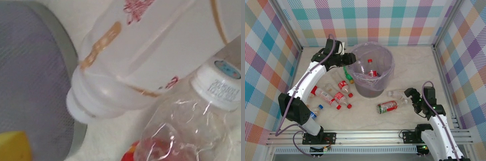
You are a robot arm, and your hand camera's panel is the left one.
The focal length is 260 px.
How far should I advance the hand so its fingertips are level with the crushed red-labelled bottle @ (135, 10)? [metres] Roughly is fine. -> 0.06m
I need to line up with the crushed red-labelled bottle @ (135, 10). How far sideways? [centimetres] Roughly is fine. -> 1cm to the left
